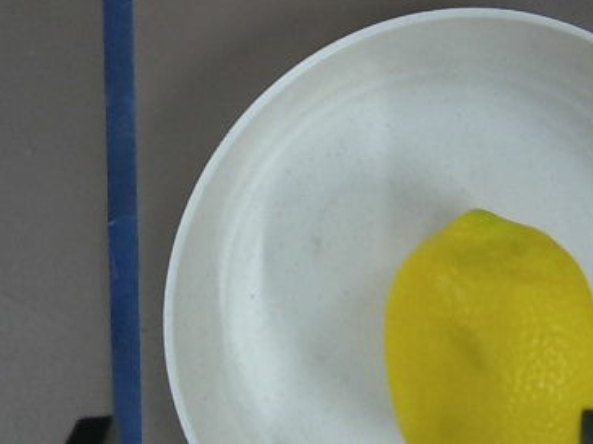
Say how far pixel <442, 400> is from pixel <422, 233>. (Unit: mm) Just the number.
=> 68
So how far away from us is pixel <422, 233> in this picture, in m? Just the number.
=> 0.266
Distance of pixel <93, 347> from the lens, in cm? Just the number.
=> 26.6
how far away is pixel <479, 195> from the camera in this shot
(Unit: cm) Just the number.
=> 26.6
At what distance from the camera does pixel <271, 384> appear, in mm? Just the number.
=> 267
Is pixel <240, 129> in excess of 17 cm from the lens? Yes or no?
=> yes
